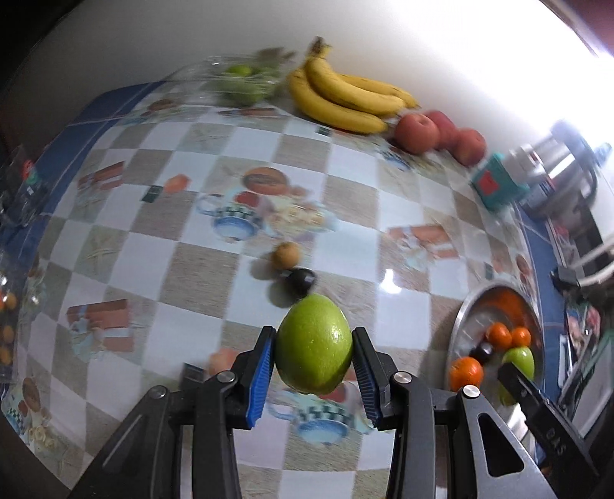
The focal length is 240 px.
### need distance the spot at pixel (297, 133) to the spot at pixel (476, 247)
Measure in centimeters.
Approximately 30.1 cm.

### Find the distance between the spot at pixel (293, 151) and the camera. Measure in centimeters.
Roughly 27.2 cm.

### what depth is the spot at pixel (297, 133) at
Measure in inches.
Maybe 11.3 in.

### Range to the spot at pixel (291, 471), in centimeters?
It's about 14.5 cm away.

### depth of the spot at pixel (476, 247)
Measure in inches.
The depth is 10.9 in.

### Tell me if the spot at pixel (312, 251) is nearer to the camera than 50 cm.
Yes.

